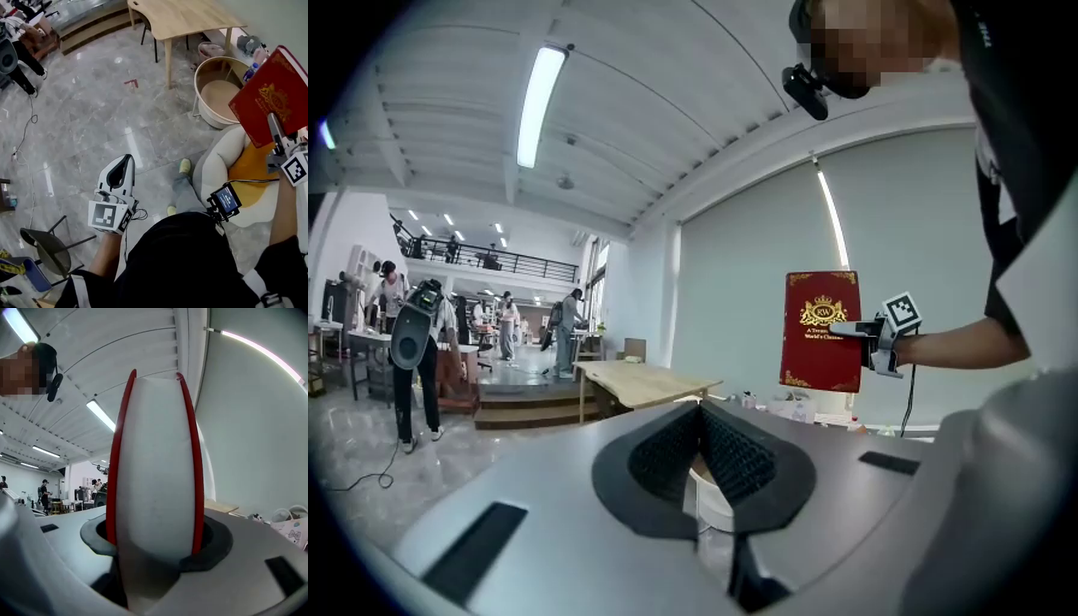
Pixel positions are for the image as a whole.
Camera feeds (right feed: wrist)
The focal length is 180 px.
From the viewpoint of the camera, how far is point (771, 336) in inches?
53.03

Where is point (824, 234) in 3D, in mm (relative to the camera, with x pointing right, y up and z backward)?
(933, 544, -1111)

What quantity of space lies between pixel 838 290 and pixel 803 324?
12.1 cm

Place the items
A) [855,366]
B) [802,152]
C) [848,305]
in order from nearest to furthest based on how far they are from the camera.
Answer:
[855,366], [848,305], [802,152]

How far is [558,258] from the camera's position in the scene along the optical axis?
4.255m

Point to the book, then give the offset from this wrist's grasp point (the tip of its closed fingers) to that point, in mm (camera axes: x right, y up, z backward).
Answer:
[824,332], offset (278, 0, -245)

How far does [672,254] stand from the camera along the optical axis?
2.232 m

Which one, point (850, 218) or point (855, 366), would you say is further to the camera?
point (850, 218)

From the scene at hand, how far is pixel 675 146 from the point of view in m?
1.454

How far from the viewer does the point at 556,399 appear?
6.010 feet

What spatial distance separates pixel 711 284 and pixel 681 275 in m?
0.506

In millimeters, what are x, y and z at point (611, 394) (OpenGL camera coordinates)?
(-665, -673, -1260)

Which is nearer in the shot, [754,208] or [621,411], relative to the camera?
[621,411]

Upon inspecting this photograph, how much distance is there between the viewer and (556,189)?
1.812 metres

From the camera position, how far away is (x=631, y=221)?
2778mm

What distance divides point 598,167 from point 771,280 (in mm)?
2216

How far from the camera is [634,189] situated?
205.2 cm

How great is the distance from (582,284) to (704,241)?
4.250m
